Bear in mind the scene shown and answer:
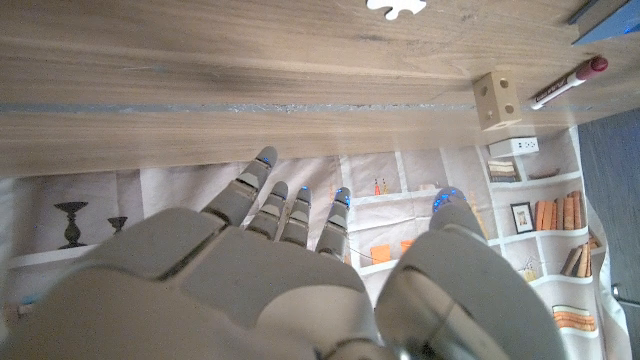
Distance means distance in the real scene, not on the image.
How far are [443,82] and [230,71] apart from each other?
9.52 inches

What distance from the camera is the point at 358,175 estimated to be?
0.573m

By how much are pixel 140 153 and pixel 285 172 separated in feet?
0.860

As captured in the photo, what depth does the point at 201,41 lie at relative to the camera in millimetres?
158

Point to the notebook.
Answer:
(610,25)

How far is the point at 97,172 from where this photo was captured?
16.52 inches

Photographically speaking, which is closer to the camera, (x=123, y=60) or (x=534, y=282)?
(x=123, y=60)

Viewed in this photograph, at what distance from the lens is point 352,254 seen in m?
0.538

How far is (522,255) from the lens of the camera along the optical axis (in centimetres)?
71.2

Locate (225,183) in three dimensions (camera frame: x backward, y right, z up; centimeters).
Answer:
(-48.3, -21.3, 0.9)

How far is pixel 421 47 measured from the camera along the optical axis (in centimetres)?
20.2

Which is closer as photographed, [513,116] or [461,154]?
[513,116]

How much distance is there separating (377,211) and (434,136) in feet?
0.704

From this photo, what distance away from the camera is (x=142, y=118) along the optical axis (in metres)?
0.248

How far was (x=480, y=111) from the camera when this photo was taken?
0.288 meters

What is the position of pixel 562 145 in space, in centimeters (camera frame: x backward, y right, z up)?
(-71.1, 75.8, 12.4)

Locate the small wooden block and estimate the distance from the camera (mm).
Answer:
(497, 96), 265 mm

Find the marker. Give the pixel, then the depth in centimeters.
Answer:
[569, 82], 30.4 centimeters

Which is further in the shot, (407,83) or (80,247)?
(80,247)

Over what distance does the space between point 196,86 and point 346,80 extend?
0.479ft
